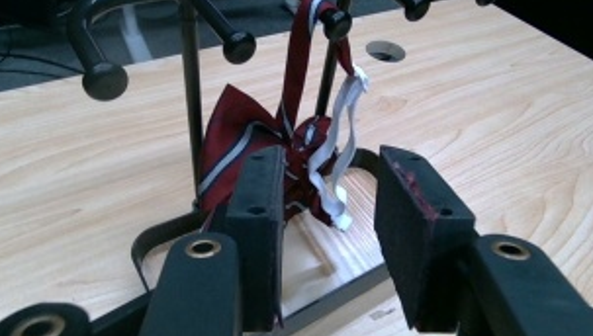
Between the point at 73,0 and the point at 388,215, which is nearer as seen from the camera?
the point at 388,215

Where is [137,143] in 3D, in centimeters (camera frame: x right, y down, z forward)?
(-14.0, -2.2, 37.1)

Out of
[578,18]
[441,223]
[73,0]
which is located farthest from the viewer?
[73,0]

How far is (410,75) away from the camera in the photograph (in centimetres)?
48.6

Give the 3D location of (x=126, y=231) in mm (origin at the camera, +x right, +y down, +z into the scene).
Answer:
(-124, 46, 308)

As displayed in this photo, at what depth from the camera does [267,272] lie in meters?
0.078

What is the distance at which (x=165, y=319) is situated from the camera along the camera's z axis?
5.5 centimetres

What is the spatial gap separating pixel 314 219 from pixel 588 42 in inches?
40.85

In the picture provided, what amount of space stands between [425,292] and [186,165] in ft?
1.000

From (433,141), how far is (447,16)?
0.282 metres

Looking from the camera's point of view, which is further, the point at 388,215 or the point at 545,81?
the point at 545,81

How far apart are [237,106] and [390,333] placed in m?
0.182

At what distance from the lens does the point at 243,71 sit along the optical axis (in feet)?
1.508

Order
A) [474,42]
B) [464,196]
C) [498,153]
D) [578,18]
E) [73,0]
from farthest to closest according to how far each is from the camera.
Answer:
[73,0]
[578,18]
[474,42]
[498,153]
[464,196]

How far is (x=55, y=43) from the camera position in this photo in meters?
1.591

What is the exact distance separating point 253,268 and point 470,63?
20.15 inches

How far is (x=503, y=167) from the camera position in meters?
0.394

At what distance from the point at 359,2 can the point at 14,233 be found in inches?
78.02

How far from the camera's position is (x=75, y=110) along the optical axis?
1.289ft

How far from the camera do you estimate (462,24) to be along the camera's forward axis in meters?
0.585

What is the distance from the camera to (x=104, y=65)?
0.128 meters

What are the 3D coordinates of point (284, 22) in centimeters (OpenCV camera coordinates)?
(-5.2, -63.2, 182.6)

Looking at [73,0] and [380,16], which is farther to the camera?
[73,0]
